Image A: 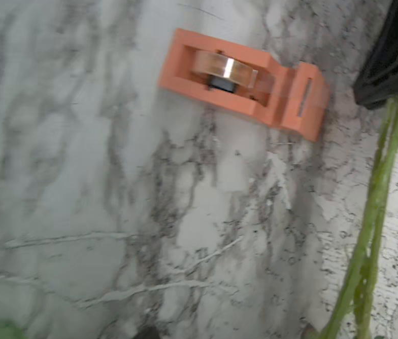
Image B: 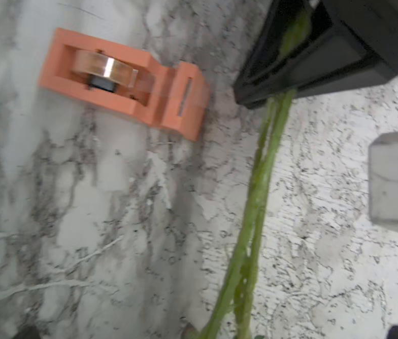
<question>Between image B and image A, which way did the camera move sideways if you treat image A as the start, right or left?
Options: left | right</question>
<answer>right</answer>
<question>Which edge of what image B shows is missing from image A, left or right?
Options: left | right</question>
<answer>right</answer>
